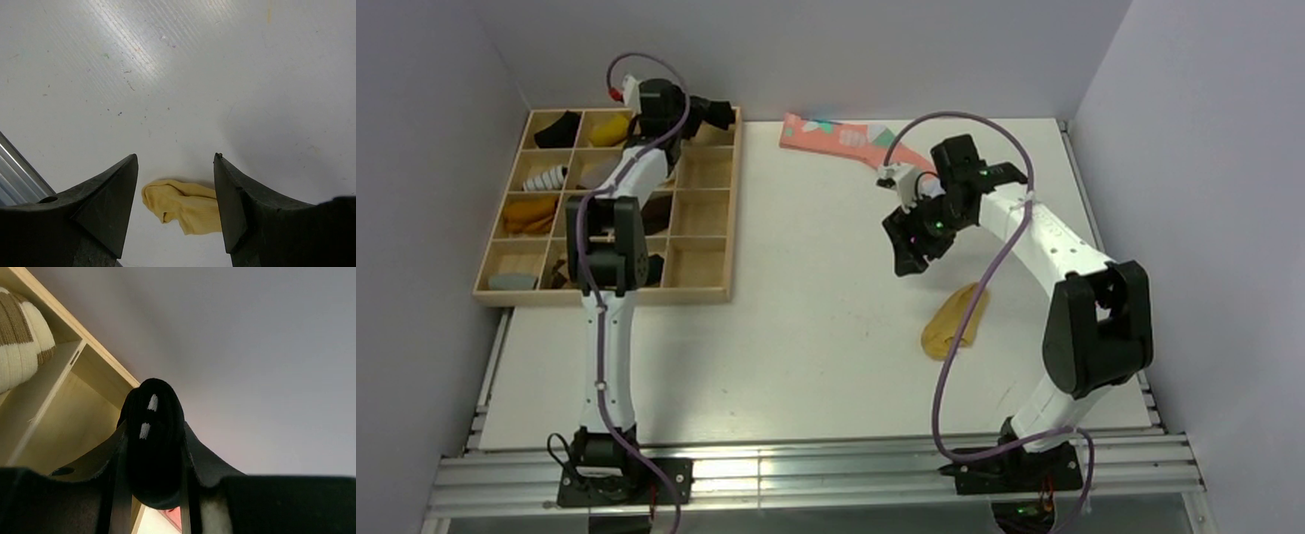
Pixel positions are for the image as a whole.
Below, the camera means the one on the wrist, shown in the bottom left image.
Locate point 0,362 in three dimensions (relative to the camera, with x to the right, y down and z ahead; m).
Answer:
(-0.080, -0.017, 0.108)

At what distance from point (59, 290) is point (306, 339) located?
0.14 metres

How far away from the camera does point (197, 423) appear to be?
25.0cm

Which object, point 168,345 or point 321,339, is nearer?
point 321,339

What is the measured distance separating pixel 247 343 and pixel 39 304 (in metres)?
0.11

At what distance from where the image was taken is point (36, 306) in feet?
0.42

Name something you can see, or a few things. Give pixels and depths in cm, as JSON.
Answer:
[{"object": "rolled black sock", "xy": [153, 464], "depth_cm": 11.1}]

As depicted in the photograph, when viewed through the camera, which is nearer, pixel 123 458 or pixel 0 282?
pixel 123 458

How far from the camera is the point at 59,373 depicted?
0.442 ft

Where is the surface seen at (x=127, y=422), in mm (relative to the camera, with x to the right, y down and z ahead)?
(-27, 12, 130)

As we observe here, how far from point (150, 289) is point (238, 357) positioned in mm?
63

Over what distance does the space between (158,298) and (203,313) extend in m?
0.02

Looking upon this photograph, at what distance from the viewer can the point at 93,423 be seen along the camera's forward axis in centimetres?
20.8

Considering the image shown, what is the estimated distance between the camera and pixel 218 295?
116 mm

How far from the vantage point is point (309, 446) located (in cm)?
21.8

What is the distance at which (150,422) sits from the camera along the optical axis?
122mm

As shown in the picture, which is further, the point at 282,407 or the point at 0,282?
the point at 282,407

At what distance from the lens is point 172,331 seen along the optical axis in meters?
0.14
